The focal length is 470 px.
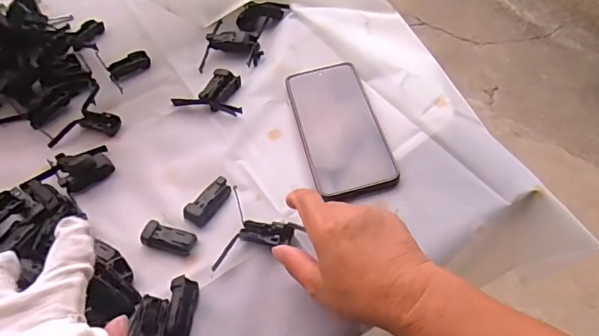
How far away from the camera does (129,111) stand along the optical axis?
0.520m

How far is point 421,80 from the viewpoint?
489 mm

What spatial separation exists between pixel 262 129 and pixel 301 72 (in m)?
0.087

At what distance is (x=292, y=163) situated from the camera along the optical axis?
0.457 metres

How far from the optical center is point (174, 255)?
1.363ft

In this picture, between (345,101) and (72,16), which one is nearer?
(345,101)

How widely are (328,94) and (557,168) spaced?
0.782m

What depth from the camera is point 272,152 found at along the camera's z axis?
1.532 feet

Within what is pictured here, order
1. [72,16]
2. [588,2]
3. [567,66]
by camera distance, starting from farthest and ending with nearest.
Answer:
1. [588,2]
2. [567,66]
3. [72,16]

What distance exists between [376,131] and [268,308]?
0.646 ft

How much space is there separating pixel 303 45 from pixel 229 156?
0.168m

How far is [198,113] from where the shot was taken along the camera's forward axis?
0.511 metres

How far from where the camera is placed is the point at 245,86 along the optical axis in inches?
20.69

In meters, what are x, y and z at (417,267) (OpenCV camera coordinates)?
(0.080, 0.067, 0.315)

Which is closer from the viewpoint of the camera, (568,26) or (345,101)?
(345,101)

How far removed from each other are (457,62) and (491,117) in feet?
0.753

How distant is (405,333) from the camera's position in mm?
297

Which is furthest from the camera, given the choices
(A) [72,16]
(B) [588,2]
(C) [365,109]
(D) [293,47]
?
(B) [588,2]

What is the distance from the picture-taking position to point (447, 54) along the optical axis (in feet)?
4.404

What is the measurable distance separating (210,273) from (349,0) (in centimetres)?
40.4

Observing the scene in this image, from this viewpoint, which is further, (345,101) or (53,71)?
(53,71)

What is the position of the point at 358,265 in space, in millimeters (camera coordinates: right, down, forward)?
(39, 64, 309)

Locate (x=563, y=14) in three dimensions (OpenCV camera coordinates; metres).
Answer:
(0.836, -0.489, 1.451)
